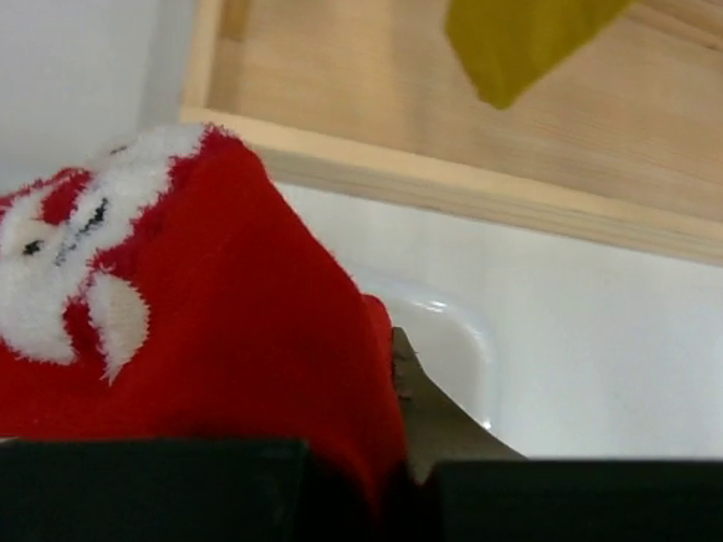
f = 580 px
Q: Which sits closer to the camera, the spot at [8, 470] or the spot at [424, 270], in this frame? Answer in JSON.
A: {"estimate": "spot at [8, 470]"}
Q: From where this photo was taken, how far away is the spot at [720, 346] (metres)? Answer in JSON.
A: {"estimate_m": 0.475}
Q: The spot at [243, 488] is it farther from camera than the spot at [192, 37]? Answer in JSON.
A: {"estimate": false}
